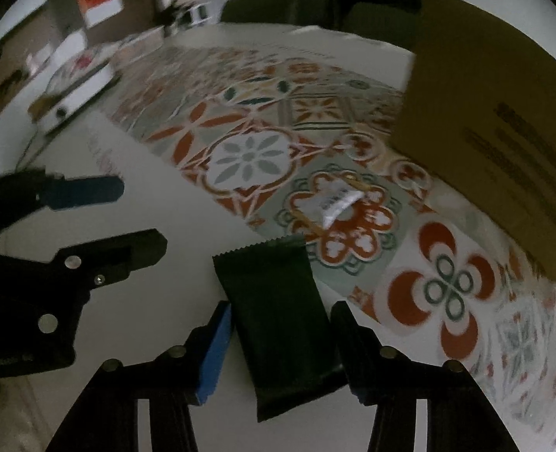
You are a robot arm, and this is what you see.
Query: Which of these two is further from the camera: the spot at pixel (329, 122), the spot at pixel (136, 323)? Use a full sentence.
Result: Of the spot at pixel (329, 122) and the spot at pixel (136, 323), the more distant from the viewpoint is the spot at pixel (329, 122).
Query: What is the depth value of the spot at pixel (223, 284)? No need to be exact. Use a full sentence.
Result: From where the picture was taken, the spot at pixel (223, 284) is about 12cm away.
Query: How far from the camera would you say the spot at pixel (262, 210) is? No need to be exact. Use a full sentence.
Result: The distance from the camera to the spot at pixel (262, 210) comes out to 16cm.
